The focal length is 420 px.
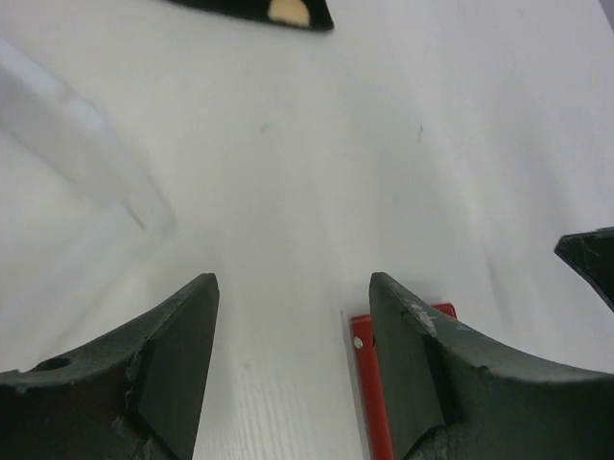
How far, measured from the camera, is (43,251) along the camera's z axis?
211 millimetres

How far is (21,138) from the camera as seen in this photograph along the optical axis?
0.705 ft

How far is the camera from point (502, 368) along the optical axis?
6.7 cm

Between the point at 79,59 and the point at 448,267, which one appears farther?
the point at 448,267

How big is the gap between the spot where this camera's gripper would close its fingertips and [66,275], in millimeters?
104

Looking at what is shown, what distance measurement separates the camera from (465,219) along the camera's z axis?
0.329 meters

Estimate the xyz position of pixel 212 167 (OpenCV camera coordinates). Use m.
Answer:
(-0.060, -0.040, 0.261)

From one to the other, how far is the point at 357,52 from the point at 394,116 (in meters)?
0.063

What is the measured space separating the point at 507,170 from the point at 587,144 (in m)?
0.129

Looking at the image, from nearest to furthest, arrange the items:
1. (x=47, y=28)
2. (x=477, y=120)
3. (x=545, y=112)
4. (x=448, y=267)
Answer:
(x=47, y=28)
(x=448, y=267)
(x=477, y=120)
(x=545, y=112)

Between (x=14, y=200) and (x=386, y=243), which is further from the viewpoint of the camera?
(x=386, y=243)

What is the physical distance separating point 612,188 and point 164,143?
16.83 inches

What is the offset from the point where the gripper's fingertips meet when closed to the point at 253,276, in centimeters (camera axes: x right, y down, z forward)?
(-2.7, 0.9, 10.1)

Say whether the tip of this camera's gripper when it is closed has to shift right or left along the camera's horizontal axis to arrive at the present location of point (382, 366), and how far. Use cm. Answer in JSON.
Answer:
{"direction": "right", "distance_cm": 2.8}

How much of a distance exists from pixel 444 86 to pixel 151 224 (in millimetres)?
279

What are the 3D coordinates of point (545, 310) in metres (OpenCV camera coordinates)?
(0.190, 0.065, 0.331)

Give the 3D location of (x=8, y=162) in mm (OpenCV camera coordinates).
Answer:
(-160, -36, 217)

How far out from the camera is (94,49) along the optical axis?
25.5 centimetres

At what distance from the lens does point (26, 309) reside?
18.6 centimetres

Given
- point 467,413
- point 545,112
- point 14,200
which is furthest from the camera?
point 545,112

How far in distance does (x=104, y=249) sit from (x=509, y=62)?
415 mm

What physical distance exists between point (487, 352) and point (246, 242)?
0.190m

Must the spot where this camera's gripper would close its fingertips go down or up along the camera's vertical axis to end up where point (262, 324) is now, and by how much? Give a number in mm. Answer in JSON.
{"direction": "down", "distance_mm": 36}

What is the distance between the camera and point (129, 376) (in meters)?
0.070

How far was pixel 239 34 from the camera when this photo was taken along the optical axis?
0.301 meters

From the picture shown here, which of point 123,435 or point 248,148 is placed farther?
point 248,148

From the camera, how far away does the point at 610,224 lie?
15.69 inches
